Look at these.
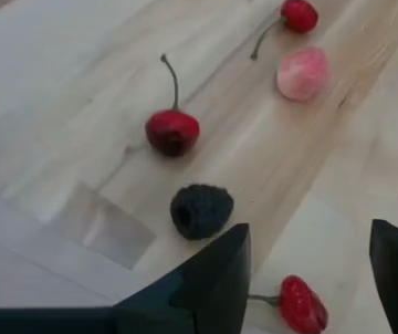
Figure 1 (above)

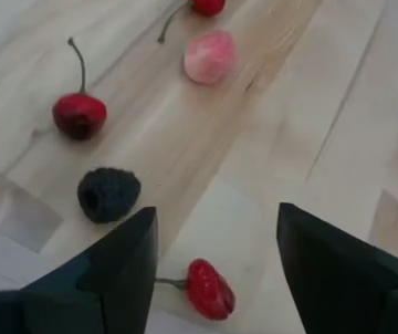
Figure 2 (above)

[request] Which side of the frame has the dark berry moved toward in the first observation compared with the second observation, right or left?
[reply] Right
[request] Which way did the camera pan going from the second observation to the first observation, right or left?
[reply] Left
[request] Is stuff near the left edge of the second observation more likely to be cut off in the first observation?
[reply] No
